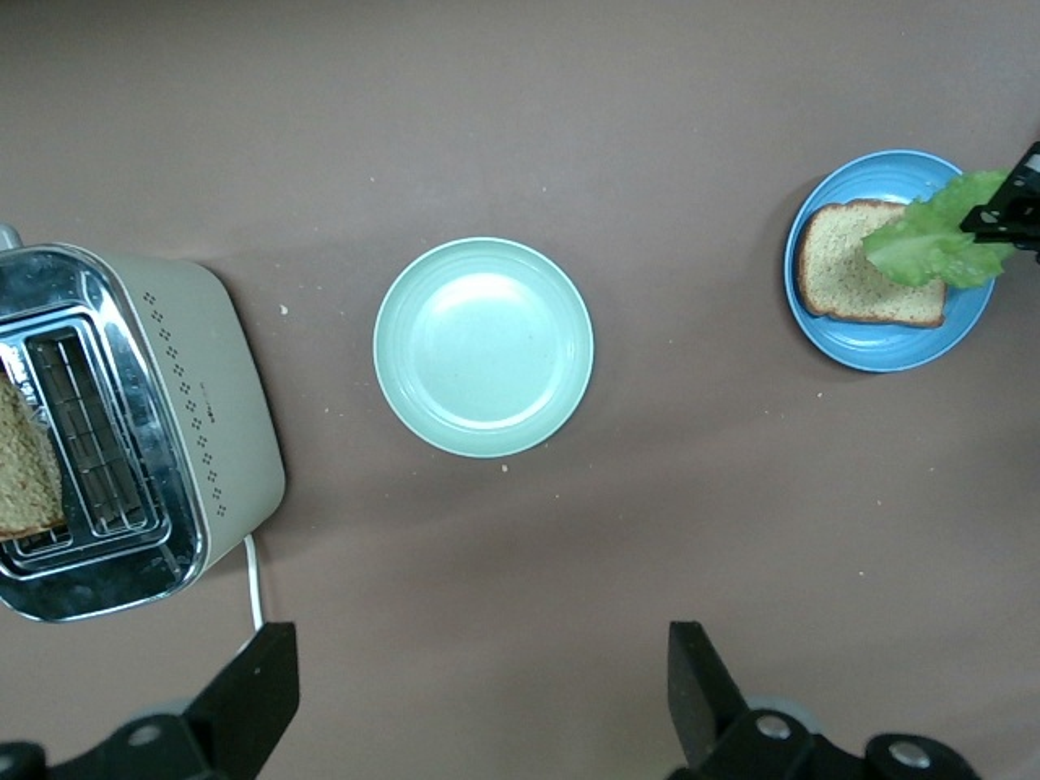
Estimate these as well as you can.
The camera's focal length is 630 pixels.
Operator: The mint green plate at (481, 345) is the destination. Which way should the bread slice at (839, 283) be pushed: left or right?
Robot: Left
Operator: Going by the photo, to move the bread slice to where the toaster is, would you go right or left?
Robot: Left
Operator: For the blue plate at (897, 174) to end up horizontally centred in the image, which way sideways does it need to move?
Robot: Left
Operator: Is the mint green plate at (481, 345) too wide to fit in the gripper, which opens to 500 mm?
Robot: No
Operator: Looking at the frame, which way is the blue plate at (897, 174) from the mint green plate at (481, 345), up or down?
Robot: Up
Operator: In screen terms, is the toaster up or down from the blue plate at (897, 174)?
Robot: Down
